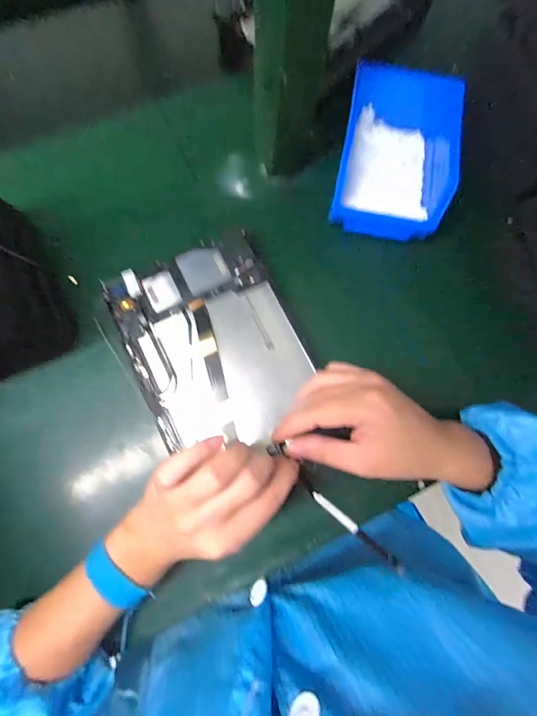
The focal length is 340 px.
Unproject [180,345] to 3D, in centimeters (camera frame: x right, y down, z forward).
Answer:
(-7.9, -1.1, 30.5)

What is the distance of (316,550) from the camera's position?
11.54 inches

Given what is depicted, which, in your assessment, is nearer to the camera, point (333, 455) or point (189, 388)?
point (333, 455)

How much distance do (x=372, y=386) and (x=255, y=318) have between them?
131 millimetres

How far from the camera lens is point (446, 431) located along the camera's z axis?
0.25m

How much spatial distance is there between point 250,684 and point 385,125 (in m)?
0.50

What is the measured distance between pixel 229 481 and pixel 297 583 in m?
0.16

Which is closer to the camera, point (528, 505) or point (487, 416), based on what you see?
point (528, 505)

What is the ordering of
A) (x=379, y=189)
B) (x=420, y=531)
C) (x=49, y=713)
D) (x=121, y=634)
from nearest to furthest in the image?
1. (x=49, y=713)
2. (x=121, y=634)
3. (x=379, y=189)
4. (x=420, y=531)

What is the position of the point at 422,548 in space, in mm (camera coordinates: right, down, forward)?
(179, 221, 394)

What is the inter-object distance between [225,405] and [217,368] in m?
0.03

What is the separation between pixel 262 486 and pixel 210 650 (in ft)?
0.49

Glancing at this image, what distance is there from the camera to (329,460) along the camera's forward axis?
24.2 centimetres

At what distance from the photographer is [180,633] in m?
0.29

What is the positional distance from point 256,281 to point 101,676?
1.092 feet

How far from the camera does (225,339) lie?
0.31 m

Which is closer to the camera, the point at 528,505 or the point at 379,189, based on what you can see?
the point at 528,505

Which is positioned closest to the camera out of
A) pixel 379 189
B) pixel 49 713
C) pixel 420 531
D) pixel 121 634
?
pixel 49 713

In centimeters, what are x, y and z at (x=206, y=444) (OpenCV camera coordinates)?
(-3.7, 5.1, 19.9)

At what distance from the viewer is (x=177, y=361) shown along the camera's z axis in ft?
0.99

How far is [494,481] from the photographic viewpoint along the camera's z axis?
0.24 meters

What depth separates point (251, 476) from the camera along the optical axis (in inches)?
8.01

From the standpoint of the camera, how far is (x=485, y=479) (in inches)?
9.54
